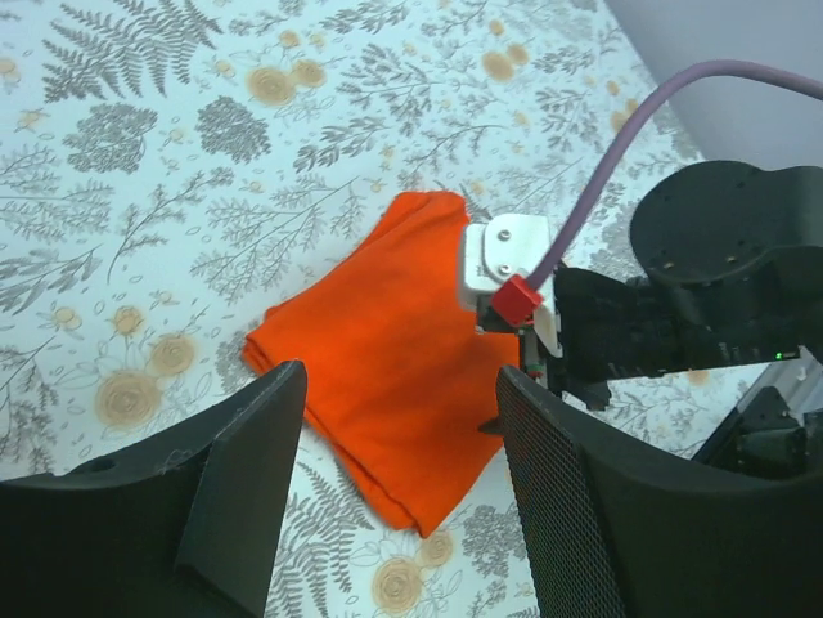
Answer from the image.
How far ahead of the fingertips is the orange cloth at pixel x=401, y=370, measured along the gripper's pointing direction?
Answer: around 0.145 metres
